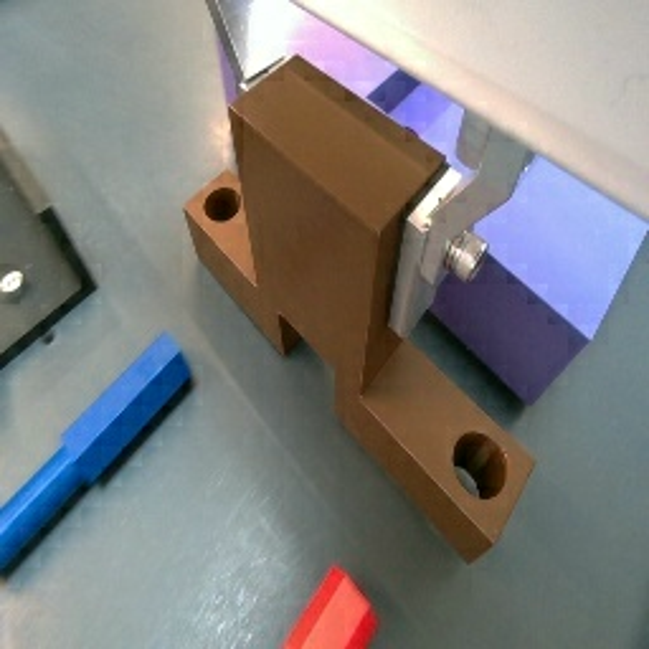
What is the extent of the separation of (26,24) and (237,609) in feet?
1.225

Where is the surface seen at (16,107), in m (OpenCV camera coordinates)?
(-0.213, -0.115, 0.277)

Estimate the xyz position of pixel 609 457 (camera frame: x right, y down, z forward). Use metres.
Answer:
(0.139, 0.048, 0.186)

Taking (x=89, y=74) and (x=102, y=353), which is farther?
(x=89, y=74)

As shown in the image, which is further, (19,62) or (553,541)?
(19,62)

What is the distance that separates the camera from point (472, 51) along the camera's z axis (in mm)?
69

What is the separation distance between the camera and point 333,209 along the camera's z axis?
0.109m

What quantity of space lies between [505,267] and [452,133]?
0.063 meters

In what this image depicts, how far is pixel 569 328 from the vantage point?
0.152 meters

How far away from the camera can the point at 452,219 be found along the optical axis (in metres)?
0.102

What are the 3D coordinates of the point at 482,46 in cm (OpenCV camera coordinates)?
(2.8, -3.6, 6.7)

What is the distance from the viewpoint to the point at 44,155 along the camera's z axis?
0.849 feet

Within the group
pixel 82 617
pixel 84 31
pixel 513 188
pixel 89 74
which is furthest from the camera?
pixel 84 31

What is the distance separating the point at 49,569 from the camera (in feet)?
0.531

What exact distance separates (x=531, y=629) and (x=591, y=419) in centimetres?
8.4

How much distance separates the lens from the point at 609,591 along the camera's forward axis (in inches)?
6.41

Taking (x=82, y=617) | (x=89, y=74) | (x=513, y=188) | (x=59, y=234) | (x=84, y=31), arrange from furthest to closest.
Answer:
(x=84, y=31) → (x=89, y=74) → (x=59, y=234) → (x=82, y=617) → (x=513, y=188)

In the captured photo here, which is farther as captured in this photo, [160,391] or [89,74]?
[89,74]

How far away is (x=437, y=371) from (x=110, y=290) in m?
0.175

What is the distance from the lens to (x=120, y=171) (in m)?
0.254

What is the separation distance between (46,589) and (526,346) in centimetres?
21.4

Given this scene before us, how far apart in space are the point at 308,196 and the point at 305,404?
0.320 feet

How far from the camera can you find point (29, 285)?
211 millimetres
